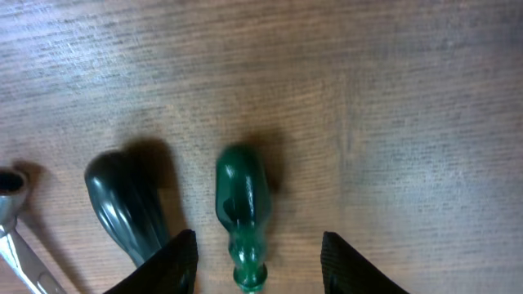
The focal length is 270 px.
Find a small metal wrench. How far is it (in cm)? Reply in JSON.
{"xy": [29, 269], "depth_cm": 13.0}
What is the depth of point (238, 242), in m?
0.104
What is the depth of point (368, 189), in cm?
10.9
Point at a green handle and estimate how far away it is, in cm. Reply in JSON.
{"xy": [242, 188], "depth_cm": 9.0}
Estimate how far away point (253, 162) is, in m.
0.090
